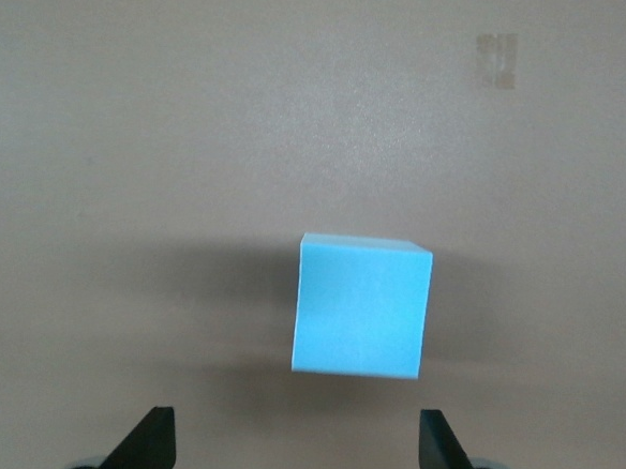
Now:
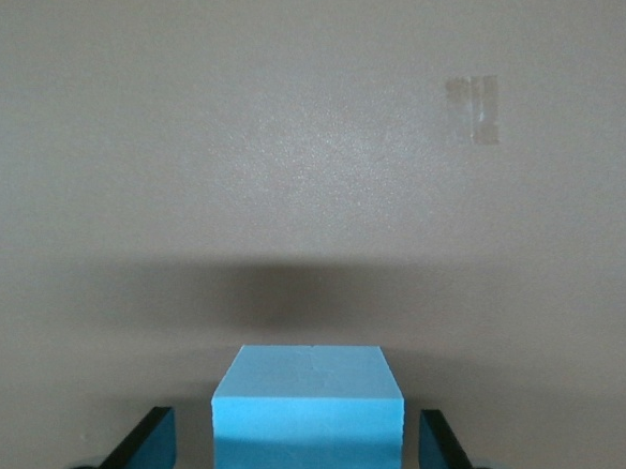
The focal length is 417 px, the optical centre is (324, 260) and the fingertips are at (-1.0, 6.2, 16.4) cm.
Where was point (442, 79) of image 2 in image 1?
[474, 34]
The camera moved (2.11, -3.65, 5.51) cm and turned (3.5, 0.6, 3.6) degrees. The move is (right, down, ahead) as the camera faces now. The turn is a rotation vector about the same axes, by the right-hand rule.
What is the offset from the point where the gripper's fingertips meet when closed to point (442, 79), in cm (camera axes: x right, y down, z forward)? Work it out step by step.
Match in image 1: (474, 34)
Lens distortion: small, but the point shifts too little to triangulate reliably
Estimated depth ≈ 17.5 cm
Right of the camera = (x - centre x) · depth / focal length = (442 - 324) · 17.5 / 417 = 5.0 cm
Down from the camera = (y - centre y) · depth / focal length = (79 - 260) · 17.5 / 417 = -7.6 cm
From the fingertips = (right, down, depth) - fingertips = (5.0, -7.6, 17.5) - (-1.0, 6.2, 16.4) = (6.0, -13.8, 1.1) cm
Would closing now pinch that exact spot? no
